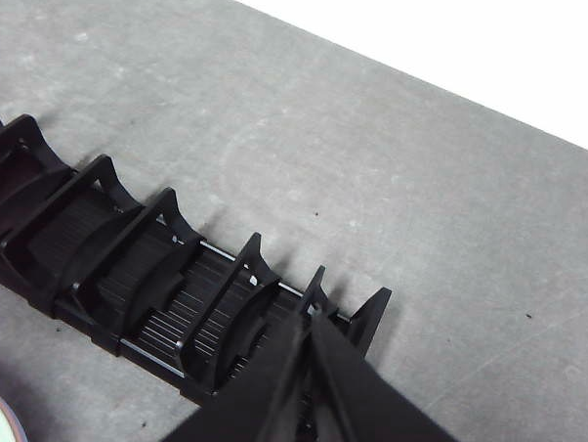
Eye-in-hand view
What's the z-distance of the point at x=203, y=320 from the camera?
Somewhere near 297mm.
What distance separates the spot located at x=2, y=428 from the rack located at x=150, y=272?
About 137mm, straight-line.
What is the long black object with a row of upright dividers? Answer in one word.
Rack
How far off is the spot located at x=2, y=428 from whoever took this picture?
Approximately 287mm.
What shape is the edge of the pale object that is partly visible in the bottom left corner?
Curved, like an arc
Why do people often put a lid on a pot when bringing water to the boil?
To trap heat and boil faster
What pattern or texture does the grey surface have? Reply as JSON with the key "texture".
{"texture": "mottled"}
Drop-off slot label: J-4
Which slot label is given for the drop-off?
The drop-off slot label is J-4.
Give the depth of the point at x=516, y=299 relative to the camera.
Maybe 423mm.
